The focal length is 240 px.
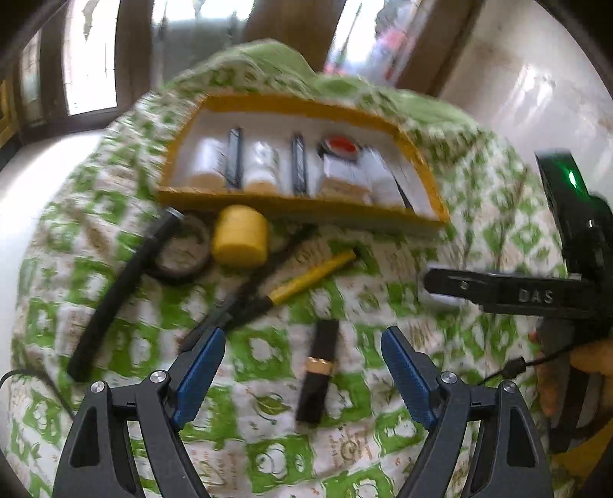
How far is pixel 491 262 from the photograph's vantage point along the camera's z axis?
203 millimetres

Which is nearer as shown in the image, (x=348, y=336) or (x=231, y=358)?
(x=231, y=358)

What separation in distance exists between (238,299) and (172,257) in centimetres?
6.3

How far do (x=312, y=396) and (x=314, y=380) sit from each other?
1.1 cm

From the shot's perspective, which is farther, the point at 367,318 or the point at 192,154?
the point at 192,154

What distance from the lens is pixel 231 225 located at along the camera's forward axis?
0.158 metres

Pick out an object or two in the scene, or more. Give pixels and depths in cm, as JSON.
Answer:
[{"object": "yellow pen", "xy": [314, 277], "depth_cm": 18.1}, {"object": "yellow-rimmed tray", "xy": [303, 211], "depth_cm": 19.0}, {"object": "yellow cylinder", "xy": [240, 236], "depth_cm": 15.4}, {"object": "black rod", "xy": [115, 303], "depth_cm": 11.1}, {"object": "green-and-white patterned cloth", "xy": [268, 460], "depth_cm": 10.6}, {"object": "black lipstick tube", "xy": [319, 375], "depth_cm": 13.6}]

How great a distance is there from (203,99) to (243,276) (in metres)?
0.236

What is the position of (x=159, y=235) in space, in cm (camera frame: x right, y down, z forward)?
(-9.9, -2.0, 13.8)

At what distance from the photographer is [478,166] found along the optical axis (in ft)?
0.953

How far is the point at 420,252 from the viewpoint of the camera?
235 mm

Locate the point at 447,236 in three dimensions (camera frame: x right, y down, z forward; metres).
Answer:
(0.182, -0.035, 0.256)

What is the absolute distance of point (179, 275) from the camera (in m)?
0.147

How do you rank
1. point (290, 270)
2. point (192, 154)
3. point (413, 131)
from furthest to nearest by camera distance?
point (413, 131) → point (192, 154) → point (290, 270)

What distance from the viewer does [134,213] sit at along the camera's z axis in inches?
6.37

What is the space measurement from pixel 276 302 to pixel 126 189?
0.177 m

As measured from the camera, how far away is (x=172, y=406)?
58mm

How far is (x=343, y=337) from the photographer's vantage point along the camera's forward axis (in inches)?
6.46
